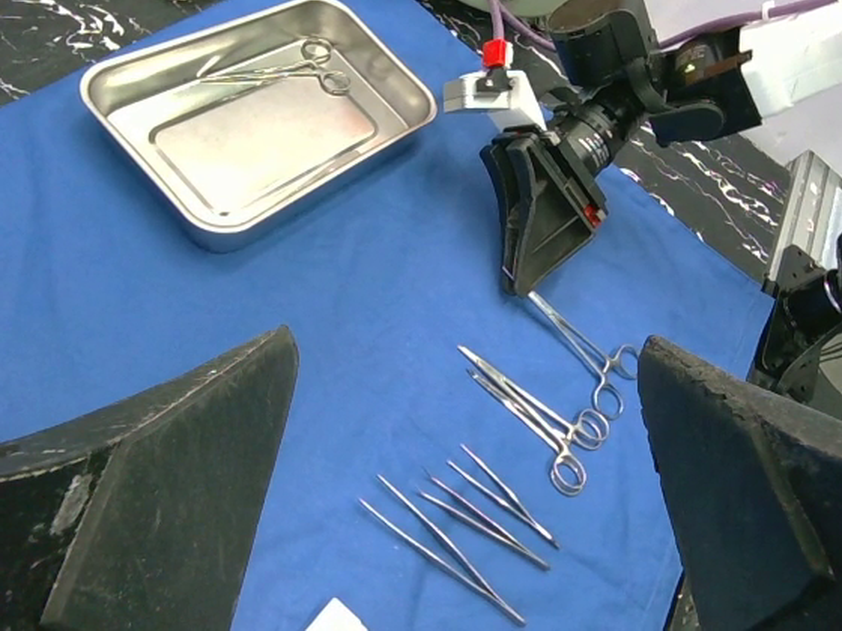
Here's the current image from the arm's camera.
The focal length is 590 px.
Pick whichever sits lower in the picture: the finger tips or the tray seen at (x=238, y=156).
The finger tips

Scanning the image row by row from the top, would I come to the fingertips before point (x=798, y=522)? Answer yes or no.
Yes

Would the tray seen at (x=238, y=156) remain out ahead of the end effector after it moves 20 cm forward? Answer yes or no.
Yes

